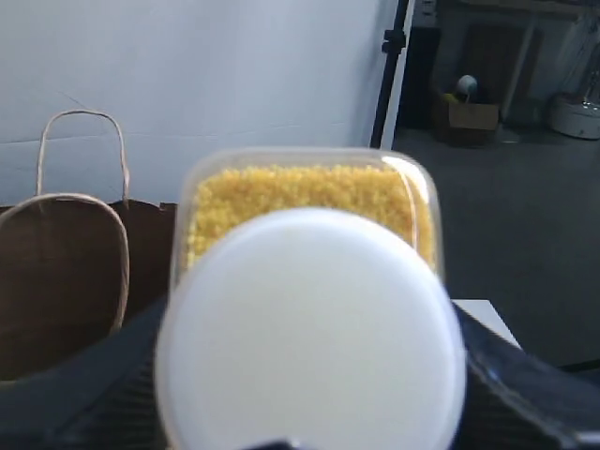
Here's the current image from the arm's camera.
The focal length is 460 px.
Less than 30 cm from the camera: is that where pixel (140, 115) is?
Nope
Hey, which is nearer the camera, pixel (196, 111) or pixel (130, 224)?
Pixel (130, 224)
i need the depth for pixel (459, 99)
392.8 cm
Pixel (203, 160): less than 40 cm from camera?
Nope
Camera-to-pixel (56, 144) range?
76.7 cm
